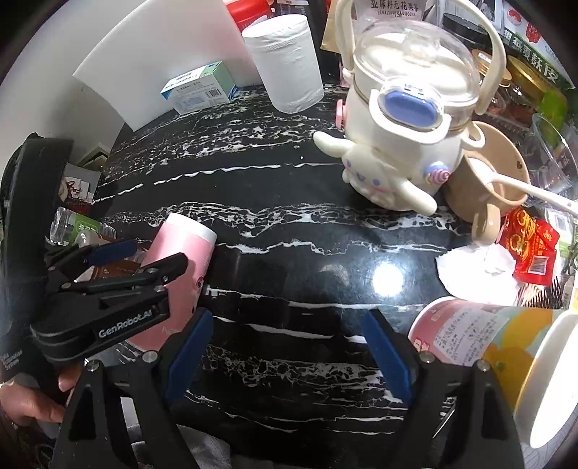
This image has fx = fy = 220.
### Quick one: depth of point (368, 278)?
About 19.7cm.

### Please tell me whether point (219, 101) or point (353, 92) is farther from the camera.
Point (219, 101).

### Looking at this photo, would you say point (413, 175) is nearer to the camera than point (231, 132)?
Yes.

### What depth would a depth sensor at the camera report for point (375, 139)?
About 11.6cm.

